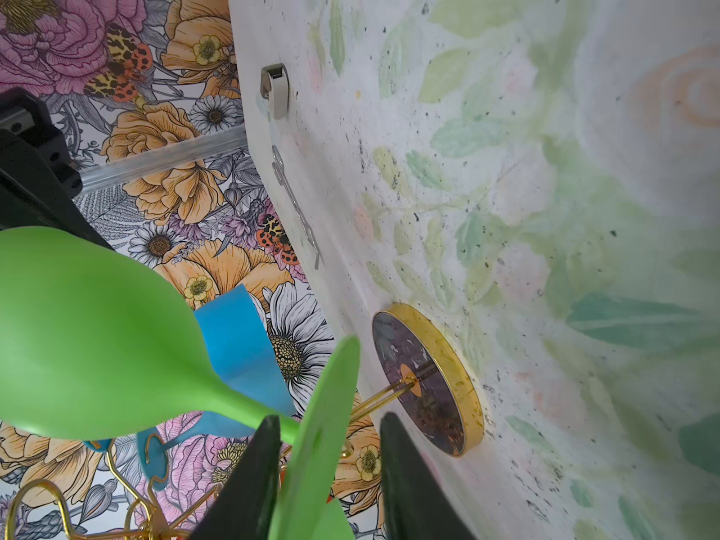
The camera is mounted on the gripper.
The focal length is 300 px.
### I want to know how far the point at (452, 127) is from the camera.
0.190 m

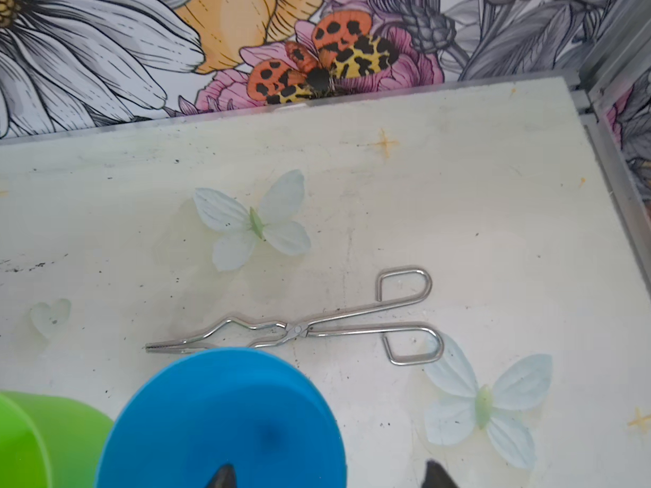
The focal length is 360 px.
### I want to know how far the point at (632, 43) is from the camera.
0.369 m

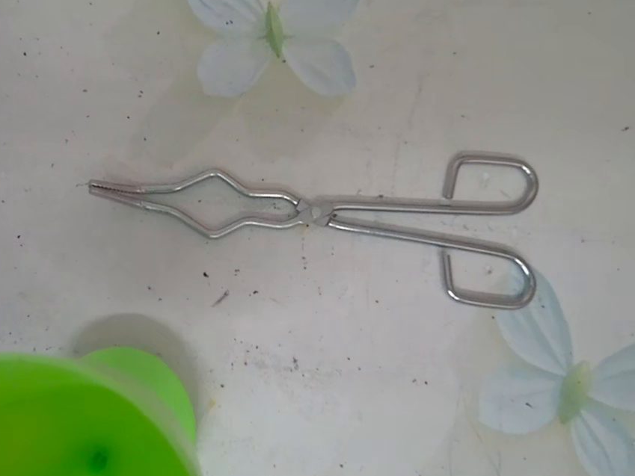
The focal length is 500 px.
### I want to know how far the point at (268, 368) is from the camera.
0.260 m

